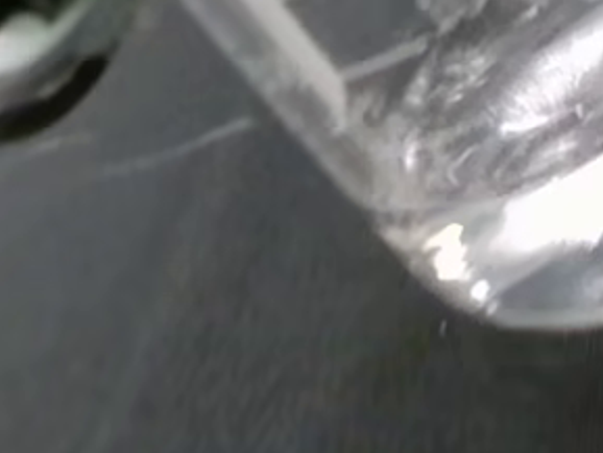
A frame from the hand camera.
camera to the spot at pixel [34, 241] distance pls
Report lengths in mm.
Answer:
It's about 287 millimeters away.
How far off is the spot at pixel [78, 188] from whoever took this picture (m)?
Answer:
Maybe 0.289 meters.
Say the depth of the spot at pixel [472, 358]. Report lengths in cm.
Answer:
Its depth is about 14.6 centimeters.
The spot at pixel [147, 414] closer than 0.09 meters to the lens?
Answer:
no
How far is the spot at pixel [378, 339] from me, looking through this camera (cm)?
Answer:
16.2 centimeters or so.
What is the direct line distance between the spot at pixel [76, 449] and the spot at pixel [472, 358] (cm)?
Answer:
It's about 8.3 centimeters.
